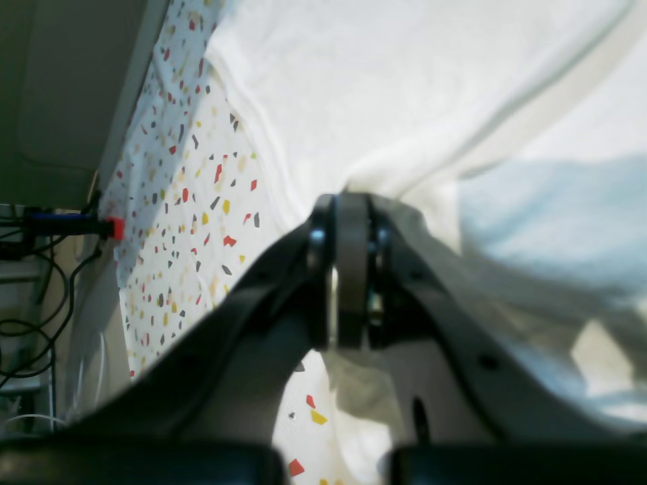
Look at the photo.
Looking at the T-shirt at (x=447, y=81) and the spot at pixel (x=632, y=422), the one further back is the T-shirt at (x=447, y=81).
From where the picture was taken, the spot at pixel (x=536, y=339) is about 11.2 centimetres away.
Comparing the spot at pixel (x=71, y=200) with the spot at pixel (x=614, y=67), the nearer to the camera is the spot at pixel (x=614, y=67).
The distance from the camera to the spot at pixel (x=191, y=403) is 5.7 centimetres.
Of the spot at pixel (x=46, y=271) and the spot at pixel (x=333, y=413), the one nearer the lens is the spot at pixel (x=333, y=413).
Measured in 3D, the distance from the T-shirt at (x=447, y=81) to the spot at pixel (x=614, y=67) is 5.7 centimetres.
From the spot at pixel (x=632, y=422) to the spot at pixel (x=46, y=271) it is 117.0 centimetres.
